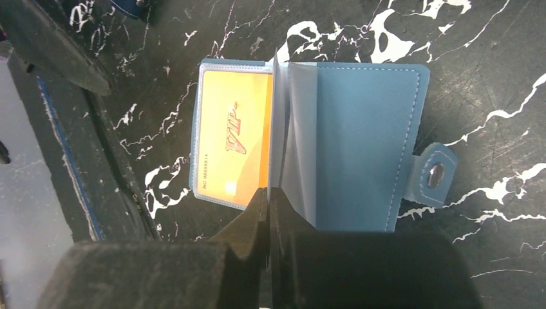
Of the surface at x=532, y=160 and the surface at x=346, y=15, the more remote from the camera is the surface at x=346, y=15.
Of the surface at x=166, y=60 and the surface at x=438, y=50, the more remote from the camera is the surface at x=166, y=60.
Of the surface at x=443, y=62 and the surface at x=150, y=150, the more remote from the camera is the surface at x=150, y=150.
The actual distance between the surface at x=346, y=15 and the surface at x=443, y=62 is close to 0.059 m.
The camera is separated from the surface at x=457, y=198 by 0.140 m.
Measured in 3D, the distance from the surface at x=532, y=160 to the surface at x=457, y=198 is 0.034 m.
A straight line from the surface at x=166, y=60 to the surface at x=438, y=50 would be 0.200 m long.
